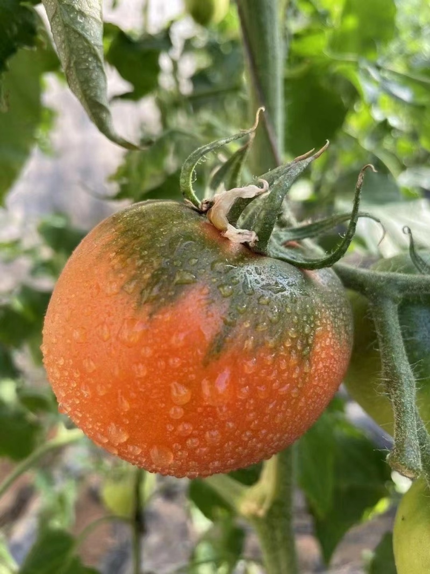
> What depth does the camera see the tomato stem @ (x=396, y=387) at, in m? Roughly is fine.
0.18 metres.
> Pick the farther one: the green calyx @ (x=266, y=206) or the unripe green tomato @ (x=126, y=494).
The unripe green tomato.
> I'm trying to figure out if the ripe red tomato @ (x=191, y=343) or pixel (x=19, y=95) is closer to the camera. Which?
The ripe red tomato @ (x=191, y=343).
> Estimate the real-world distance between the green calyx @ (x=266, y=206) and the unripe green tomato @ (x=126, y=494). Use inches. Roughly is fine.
12 inches.
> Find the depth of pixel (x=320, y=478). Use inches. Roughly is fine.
12 inches.
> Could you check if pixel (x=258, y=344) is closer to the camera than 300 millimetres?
Yes.
